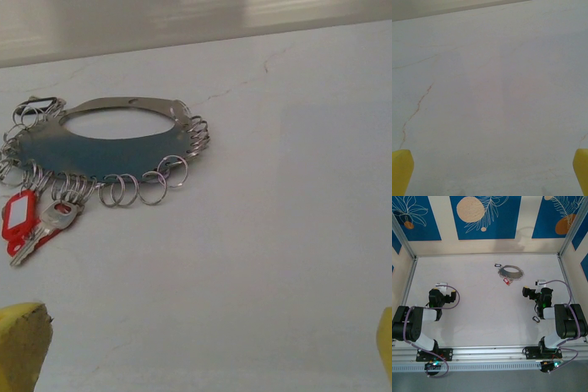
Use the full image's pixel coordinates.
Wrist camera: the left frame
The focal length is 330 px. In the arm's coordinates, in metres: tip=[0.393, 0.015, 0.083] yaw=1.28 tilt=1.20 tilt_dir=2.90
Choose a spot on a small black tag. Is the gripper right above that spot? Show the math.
Small black tag: at (34, 105)
Going straight down, the gripper lands at: (235, 386)
Error right in the image ≈ -0.199 m
Error up in the image ≈ 0.268 m
Image right, in the arm's axes = (cos(yaw), sin(yaw)) = (cos(1.28), sin(1.28)) = (0.287, 0.958)
Image up, in the arm's axes = (-sin(yaw), cos(yaw)) = (-0.958, 0.287)
Move = error right * image right + error up * image up = -0.199 * (0.287, 0.958) + 0.268 * (-0.958, 0.287) = (-0.314, -0.114) m
Target = tip + move = (0.393, 0.015) + (-0.314, -0.114) = (0.079, -0.099) m
Distance to move = sqrt((-0.314)^2 + (-0.114)^2) = 0.334 m
Lined up (within 0.02 m)? 0.334 >= 0.02, so no
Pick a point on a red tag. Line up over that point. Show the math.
Red tag: at (20, 218)
Going straight down, the gripper lands at: (235, 386)
Error right in the image ≈ -0.146 m
Error up in the image ≈ 0.109 m
Image right, in the arm's axes = (cos(yaw), sin(yaw)) = (cos(1.28), sin(1.28)) = (0.287, 0.958)
Image up, in the arm's axes = (-sin(yaw), cos(yaw)) = (-0.958, 0.287)
Move = error right * image right + error up * image up = -0.146 * (0.287, 0.958) + 0.109 * (-0.958, 0.287) = (-0.146, -0.109) m
Target = tip + move = (0.393, 0.015) + (-0.146, -0.109) = (0.247, -0.094) m
Distance to move = sqrt((-0.146)^2 + (-0.109)^2) = 0.182 m
Lined up to begin with (within 0.02 m)? 0.182 >= 0.02, so no
